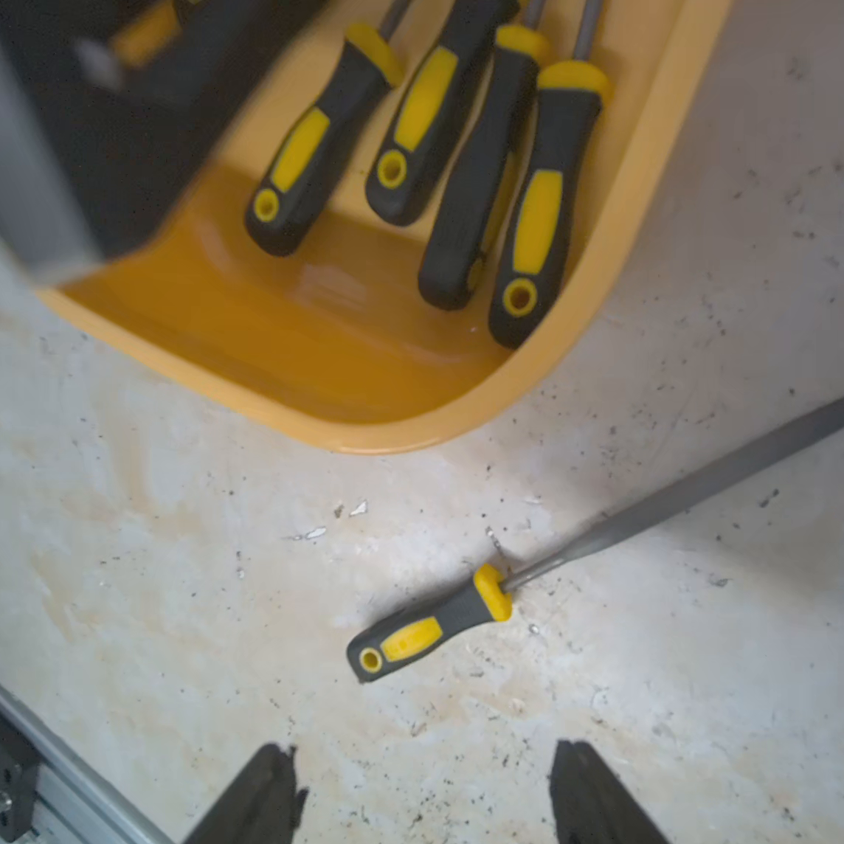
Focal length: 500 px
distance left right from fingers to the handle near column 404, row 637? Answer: Relative to the jaws, the side-to-side position of the handle near column 404, row 637 is 0.8cm to the left.
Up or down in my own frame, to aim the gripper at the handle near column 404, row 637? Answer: In the gripper's frame, the vertical direction toward the handle near column 404, row 637 is down.
